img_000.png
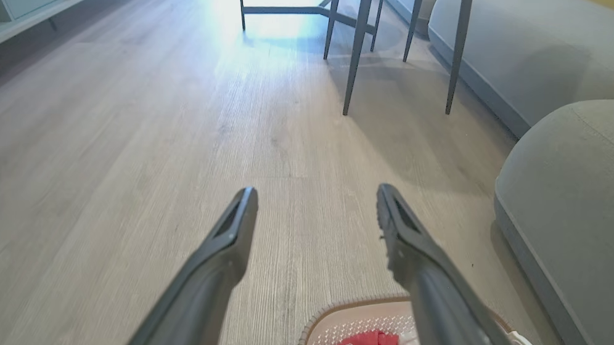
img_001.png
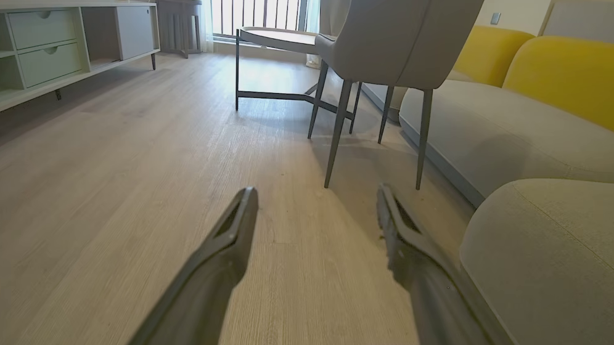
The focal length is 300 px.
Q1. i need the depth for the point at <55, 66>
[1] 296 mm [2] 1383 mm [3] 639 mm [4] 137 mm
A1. 2

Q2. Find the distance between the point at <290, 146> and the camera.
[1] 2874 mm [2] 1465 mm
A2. 2

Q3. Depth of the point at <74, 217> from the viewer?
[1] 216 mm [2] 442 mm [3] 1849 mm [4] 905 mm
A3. 4

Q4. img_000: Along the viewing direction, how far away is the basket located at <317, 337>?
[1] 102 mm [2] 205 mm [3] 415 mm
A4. 3

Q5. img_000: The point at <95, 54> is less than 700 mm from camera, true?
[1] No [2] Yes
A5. 1

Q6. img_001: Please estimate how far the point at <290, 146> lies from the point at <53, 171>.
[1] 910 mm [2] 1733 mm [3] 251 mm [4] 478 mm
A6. 1

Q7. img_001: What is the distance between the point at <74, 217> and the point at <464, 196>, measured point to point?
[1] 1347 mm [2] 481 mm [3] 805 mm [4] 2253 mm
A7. 1

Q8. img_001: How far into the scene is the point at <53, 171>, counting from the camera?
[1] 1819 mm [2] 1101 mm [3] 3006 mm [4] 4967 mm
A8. 2

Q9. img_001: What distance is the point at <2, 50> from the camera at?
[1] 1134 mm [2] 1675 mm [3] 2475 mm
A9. 1

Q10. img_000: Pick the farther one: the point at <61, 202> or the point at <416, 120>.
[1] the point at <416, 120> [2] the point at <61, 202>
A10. 1

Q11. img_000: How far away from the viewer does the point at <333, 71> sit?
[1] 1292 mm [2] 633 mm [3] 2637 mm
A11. 1

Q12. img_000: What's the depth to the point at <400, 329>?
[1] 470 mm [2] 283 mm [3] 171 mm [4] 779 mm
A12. 1

